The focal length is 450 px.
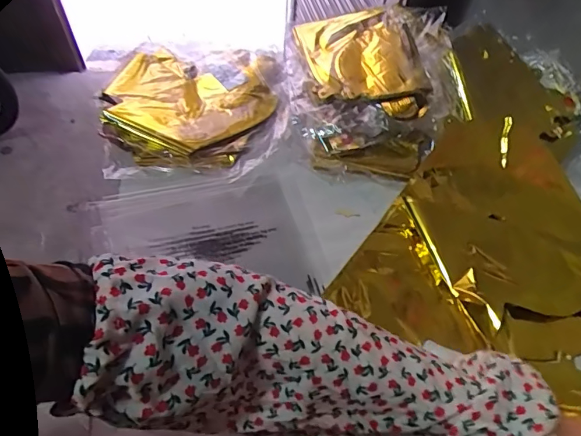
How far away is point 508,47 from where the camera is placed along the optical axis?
0.61 metres

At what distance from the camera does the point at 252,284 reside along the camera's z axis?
12.04 inches

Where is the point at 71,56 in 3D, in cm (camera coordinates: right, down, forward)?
(-89.3, -65.7, 183.2)

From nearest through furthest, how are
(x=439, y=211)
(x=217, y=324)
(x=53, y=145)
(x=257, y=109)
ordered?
(x=217, y=324)
(x=439, y=211)
(x=257, y=109)
(x=53, y=145)

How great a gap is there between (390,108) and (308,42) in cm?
17.2

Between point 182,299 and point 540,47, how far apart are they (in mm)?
657

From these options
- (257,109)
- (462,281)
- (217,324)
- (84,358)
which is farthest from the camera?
(257,109)

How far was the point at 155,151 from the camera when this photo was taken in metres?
0.53

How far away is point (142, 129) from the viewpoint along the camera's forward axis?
1.750 feet

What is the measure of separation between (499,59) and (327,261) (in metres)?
0.37

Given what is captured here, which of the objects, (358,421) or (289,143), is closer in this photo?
(358,421)

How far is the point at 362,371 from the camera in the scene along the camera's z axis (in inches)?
12.07

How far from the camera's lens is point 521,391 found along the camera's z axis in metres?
0.32

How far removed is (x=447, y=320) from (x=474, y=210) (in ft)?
0.43

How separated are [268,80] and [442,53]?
226 millimetres

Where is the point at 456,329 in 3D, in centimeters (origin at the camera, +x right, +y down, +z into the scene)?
(16.9, 11.4, 46.0)

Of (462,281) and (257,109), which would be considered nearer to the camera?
(462,281)

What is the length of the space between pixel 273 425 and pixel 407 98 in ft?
1.30

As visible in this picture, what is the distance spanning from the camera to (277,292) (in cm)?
32.1

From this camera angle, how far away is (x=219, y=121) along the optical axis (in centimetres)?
56.7

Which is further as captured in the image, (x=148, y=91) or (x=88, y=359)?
(x=148, y=91)

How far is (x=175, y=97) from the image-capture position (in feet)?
1.87

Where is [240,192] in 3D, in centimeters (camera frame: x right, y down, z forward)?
(-5.9, -3.1, 53.1)
